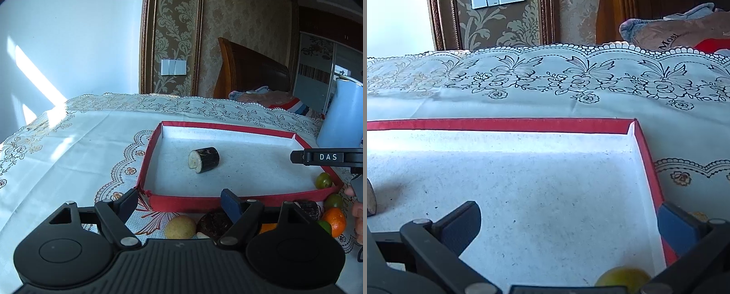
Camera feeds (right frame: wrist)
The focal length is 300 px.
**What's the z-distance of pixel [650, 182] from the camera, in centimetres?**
20.3 centimetres

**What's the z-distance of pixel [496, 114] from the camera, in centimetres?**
35.0 centimetres

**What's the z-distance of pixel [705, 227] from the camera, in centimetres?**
8.9 centimetres

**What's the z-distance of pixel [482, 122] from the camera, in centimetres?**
27.6 centimetres

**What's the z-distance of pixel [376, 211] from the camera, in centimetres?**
22.5 centimetres

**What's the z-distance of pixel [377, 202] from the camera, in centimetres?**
23.6 centimetres

